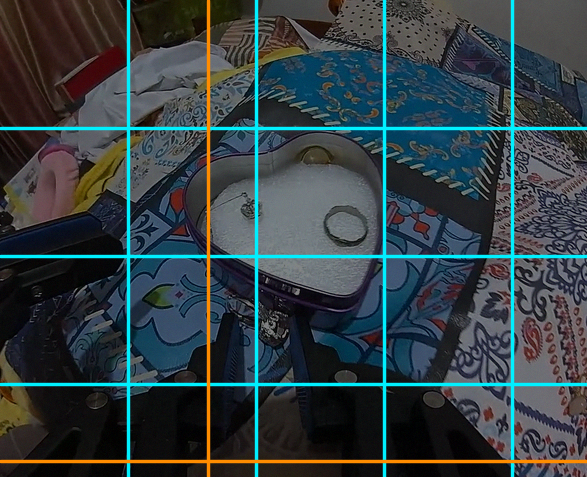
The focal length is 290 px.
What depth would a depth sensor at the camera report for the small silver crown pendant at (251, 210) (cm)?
13.9 centimeters

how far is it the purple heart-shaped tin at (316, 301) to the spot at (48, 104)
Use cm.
173.0 centimeters

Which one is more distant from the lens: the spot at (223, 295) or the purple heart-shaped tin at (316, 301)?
the spot at (223, 295)

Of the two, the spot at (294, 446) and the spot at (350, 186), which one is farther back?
the spot at (350, 186)

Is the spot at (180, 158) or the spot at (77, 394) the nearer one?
the spot at (77, 394)

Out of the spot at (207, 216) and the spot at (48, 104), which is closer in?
the spot at (207, 216)

